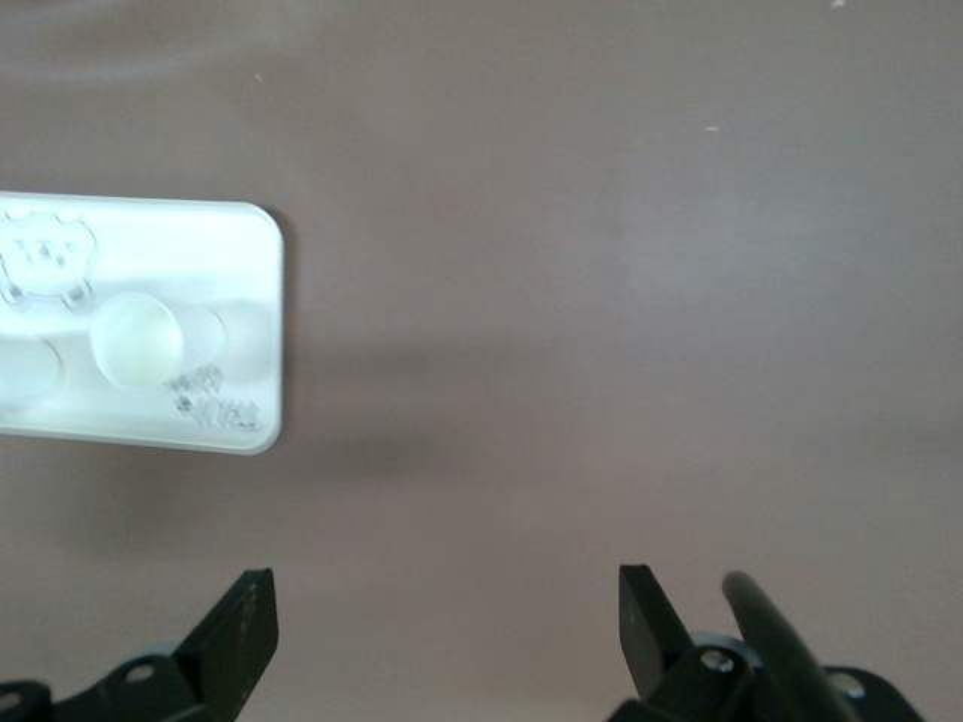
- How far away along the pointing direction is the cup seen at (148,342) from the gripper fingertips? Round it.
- 30 cm
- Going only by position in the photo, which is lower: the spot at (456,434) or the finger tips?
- the finger tips
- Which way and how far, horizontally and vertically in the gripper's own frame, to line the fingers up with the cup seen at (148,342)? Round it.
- left 25 cm, up 4 cm
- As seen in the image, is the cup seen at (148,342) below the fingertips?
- no
